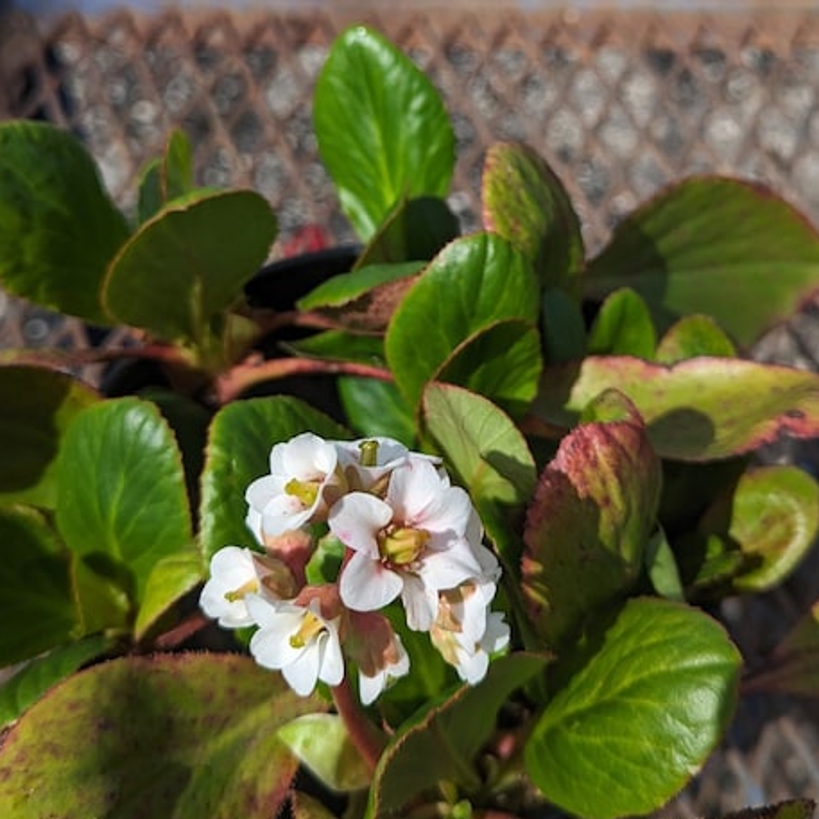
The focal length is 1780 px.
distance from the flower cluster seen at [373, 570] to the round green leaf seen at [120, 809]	9.0 centimetres.
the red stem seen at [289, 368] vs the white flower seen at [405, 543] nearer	The white flower.
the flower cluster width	5.1 centimetres.
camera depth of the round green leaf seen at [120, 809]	36.8 centimetres.
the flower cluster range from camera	31.8 centimetres.
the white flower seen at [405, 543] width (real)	2.7 centimetres.
